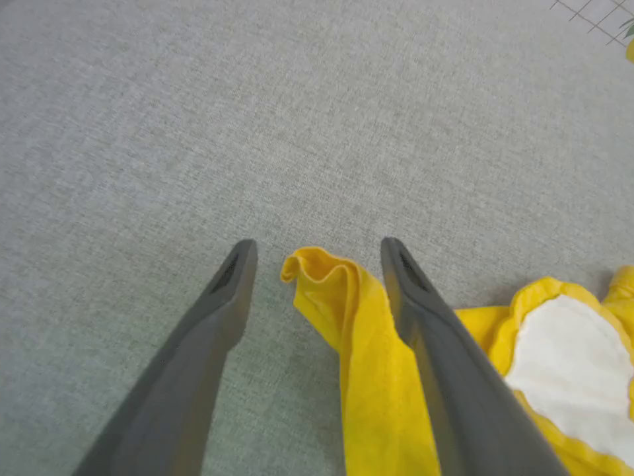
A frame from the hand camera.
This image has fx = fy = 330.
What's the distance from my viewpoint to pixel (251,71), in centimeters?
Maybe 17.1 cm.
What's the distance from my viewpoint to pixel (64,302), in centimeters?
Maybe 12.1 cm.
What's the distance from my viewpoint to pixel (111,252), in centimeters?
Maybe 12.9 cm.
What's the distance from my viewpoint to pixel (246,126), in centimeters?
Maybe 15.8 cm.
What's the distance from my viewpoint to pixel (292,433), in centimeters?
Maybe 12.3 cm.
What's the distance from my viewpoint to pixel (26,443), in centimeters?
Maybe 10.6 cm.
